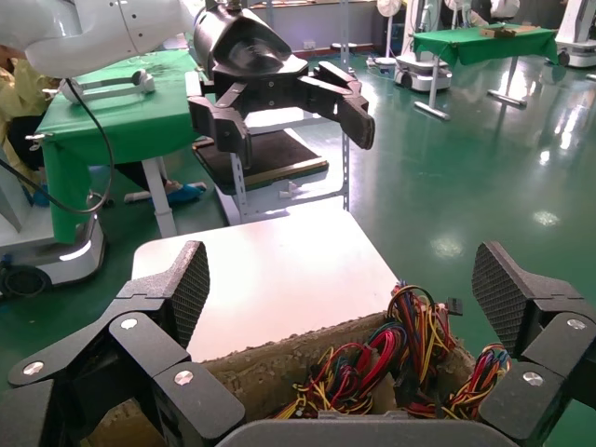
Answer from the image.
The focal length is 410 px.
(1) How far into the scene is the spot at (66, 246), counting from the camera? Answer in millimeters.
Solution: I'd estimate 1814 mm.
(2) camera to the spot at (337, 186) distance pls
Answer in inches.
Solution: Roughly 79.6 in from the viewpoint.
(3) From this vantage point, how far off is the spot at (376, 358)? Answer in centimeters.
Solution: That's 43.5 cm.
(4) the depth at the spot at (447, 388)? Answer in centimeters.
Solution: Approximately 42.1 cm.
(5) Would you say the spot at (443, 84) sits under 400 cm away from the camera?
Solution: No
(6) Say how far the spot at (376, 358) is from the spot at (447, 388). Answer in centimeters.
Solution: Around 8.0 cm, point to point.
